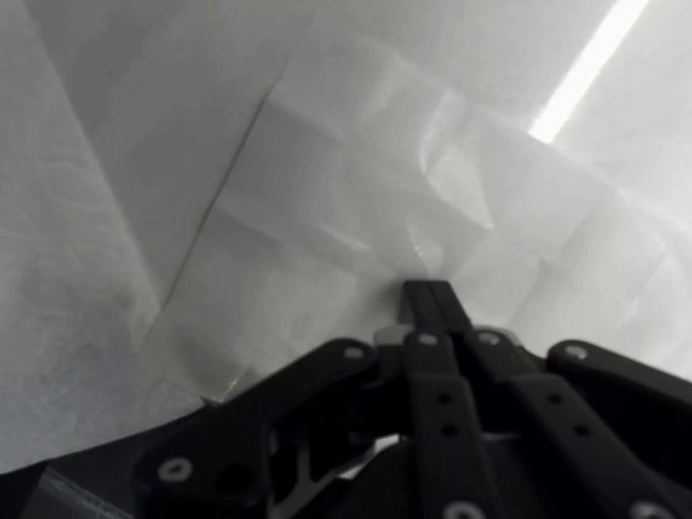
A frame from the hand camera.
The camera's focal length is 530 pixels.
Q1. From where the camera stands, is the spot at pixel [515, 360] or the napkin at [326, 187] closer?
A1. the spot at pixel [515, 360]

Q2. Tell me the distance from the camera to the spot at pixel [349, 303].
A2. around 17.0cm

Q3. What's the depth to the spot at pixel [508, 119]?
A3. around 15.8cm

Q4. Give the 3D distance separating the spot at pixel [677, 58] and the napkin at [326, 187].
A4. around 10.7cm

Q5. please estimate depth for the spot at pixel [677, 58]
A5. around 15.5cm

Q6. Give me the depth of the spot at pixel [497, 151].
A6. around 15.8cm

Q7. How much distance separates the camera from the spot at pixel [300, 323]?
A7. around 17.2cm

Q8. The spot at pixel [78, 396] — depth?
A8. around 17.9cm

